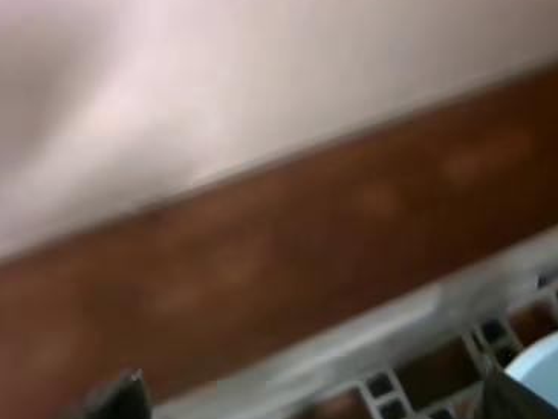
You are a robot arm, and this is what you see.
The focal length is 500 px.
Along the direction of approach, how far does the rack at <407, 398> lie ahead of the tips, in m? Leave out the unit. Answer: 0.118
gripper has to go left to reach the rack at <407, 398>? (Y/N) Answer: N
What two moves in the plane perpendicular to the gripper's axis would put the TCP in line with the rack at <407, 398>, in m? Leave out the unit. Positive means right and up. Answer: 0.048, -0.118
